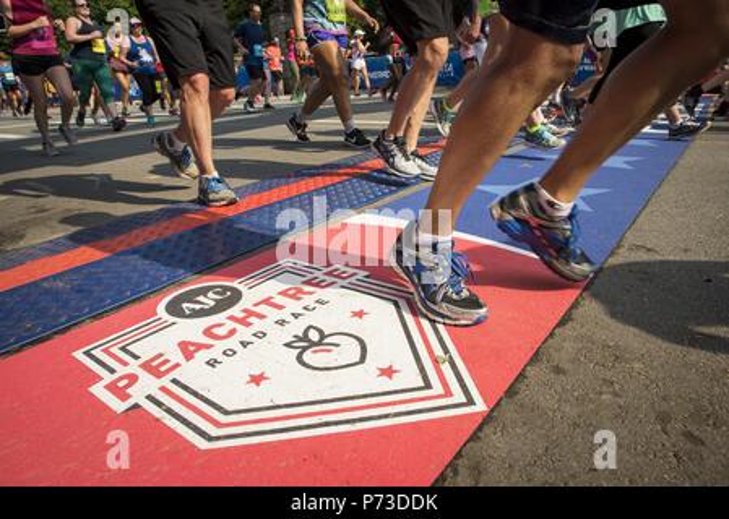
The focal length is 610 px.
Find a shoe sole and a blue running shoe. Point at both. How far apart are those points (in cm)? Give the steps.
Shoe sole: at (531, 244), depth ≈ 124.1 cm
Blue running shoe: at (543, 234), depth ≈ 121.7 cm
Gap in the image plane ≈ 2.5 cm
Depth gap = 124.1 - 121.7 = 2.4 cm
Total distance = √(gap in the image plane² + depth gap²) = √(2.5² + 2.4²) = 3.5 cm
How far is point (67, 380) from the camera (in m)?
0.992
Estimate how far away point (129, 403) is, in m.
0.931
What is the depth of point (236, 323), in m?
1.136
